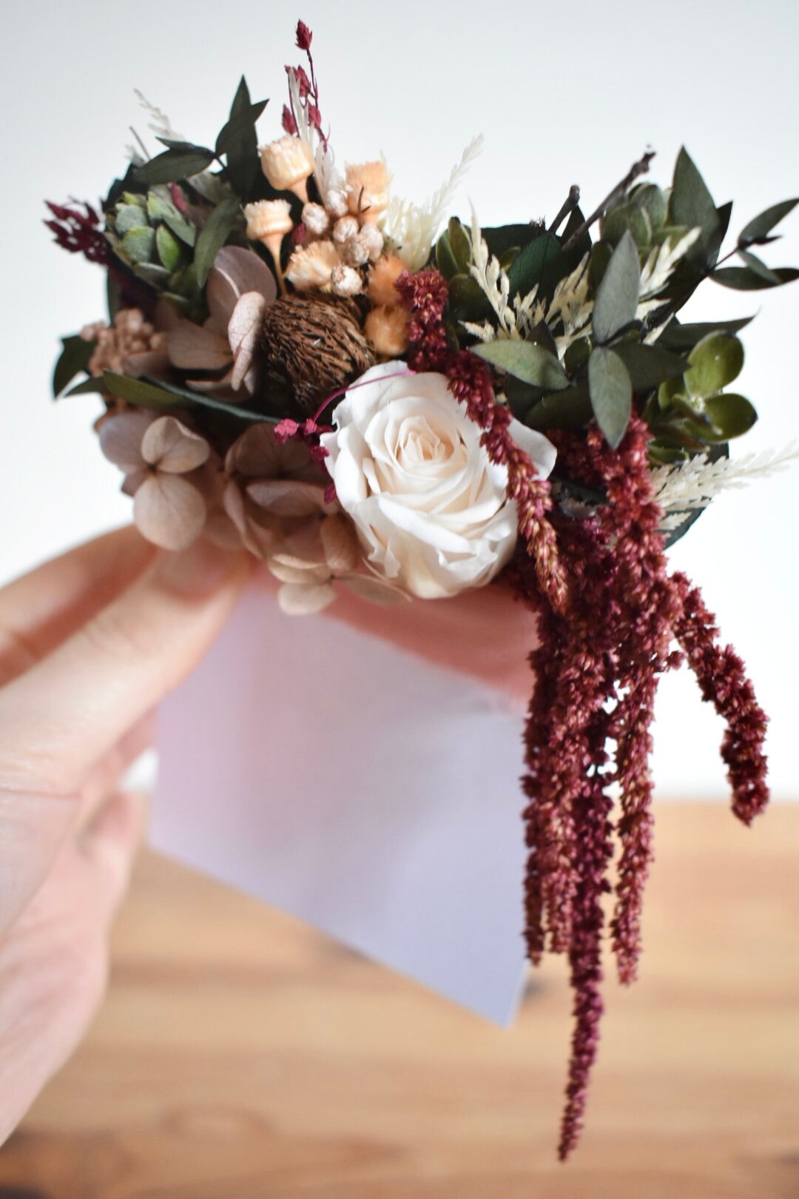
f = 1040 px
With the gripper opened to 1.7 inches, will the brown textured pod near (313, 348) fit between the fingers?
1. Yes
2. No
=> 1. Yes
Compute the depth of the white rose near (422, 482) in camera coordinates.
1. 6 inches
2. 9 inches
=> 1. 6 inches
